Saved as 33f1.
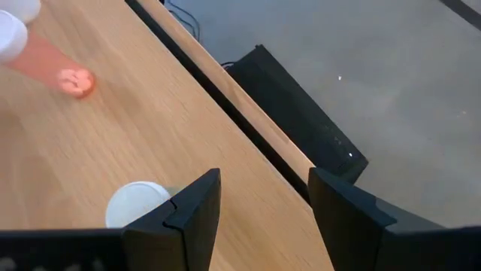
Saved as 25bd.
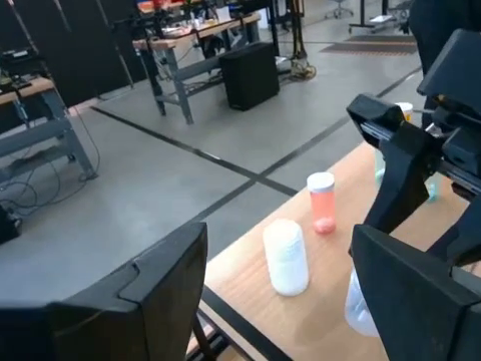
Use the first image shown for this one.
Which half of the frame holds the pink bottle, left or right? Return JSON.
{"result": "left"}
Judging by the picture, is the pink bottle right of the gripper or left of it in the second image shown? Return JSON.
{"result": "right"}
